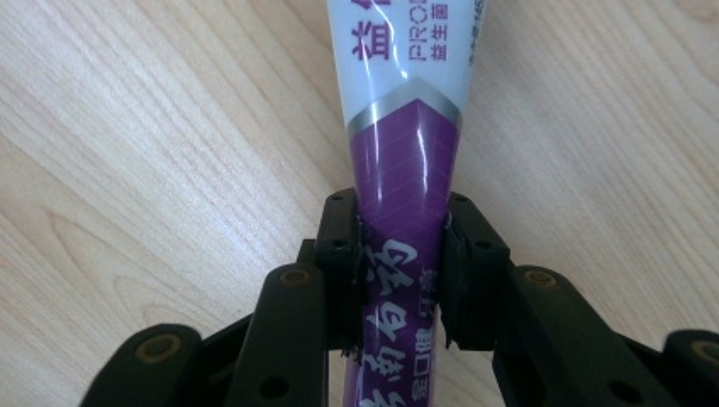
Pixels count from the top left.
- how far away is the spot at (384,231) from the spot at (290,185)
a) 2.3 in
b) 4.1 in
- a) 2.3 in
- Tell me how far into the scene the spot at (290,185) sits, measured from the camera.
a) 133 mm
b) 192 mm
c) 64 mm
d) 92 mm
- a) 133 mm
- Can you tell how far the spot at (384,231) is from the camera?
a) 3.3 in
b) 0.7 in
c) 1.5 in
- a) 3.3 in
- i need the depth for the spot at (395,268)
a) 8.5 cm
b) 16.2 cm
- a) 8.5 cm
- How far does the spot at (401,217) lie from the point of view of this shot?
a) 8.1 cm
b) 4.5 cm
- a) 8.1 cm
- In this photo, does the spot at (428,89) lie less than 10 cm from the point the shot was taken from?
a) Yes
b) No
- a) Yes
